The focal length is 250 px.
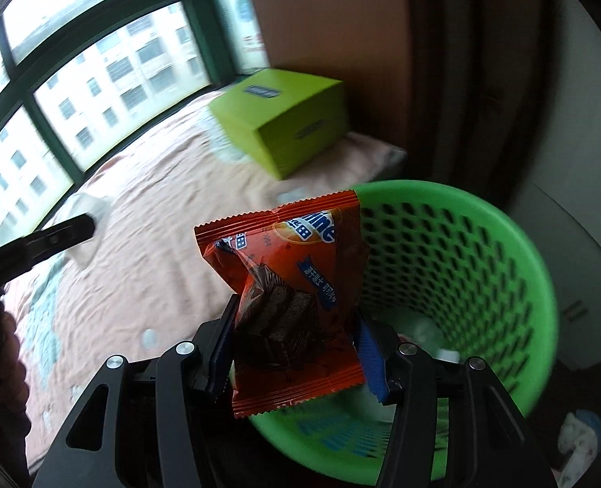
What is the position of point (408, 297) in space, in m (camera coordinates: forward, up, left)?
(0.347, -0.082, -0.165)

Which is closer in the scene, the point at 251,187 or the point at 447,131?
the point at 251,187

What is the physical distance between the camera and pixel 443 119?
0.321 metres

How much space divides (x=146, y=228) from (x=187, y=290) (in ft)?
0.534

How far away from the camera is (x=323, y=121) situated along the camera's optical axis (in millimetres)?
302

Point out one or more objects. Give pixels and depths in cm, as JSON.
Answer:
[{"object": "green basket", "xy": [494, 283], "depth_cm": 19.4}, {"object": "orange snack wrapper", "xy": [288, 292], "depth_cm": 9.8}]

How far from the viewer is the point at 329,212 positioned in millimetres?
107

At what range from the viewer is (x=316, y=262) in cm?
10.0

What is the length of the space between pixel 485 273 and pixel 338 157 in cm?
23.8

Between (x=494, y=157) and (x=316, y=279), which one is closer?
(x=316, y=279)

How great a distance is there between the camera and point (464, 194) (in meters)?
0.204

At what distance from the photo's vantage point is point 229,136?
0.394m

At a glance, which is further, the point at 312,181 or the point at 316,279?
the point at 312,181

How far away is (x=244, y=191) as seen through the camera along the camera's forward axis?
0.328 m

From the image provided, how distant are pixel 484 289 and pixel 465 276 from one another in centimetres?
3.3

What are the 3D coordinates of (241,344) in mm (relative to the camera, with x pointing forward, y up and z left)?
(95, -42, 24)

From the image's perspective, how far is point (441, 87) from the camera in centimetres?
25.5

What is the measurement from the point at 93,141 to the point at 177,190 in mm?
564
